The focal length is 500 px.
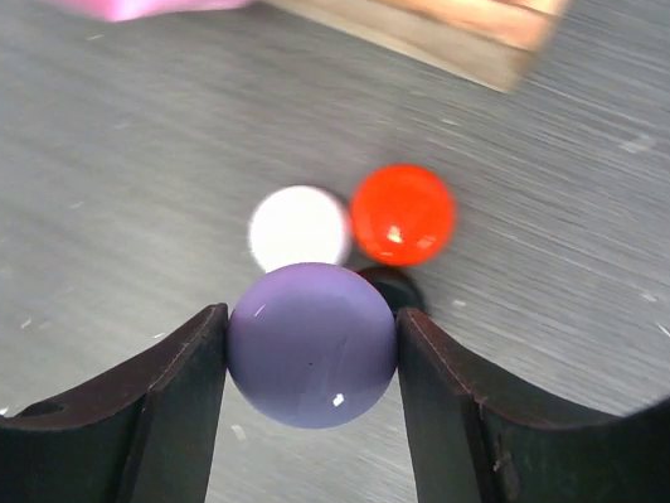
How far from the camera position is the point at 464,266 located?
24.9 centimetres

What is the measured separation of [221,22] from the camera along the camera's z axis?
0.874 ft

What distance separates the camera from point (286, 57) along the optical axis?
0.858ft

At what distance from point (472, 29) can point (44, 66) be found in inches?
9.50

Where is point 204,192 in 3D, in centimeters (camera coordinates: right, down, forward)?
(-7.1, -3.2, 26.9)

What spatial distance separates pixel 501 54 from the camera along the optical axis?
0.204m

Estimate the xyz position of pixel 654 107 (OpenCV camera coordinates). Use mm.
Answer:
(150, -67, 235)

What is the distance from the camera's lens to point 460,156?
249 millimetres

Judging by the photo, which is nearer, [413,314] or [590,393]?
[413,314]

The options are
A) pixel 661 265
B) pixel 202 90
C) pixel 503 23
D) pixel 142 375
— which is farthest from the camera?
pixel 202 90

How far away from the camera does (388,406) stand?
256 mm

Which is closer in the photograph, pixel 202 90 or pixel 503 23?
pixel 503 23

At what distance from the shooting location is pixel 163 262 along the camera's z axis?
0.273 m

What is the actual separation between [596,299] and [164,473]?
21.9 centimetres

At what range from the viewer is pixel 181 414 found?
0.099 metres

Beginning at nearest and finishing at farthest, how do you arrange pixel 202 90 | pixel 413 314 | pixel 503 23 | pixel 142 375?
1. pixel 142 375
2. pixel 413 314
3. pixel 503 23
4. pixel 202 90

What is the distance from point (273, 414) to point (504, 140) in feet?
0.588

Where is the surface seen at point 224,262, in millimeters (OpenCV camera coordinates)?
(-60, 6, 268)

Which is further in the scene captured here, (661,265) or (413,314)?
(661,265)

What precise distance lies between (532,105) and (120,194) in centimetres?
22.4

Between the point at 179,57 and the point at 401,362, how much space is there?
0.716ft

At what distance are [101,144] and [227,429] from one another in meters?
0.176

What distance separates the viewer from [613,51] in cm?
23.7
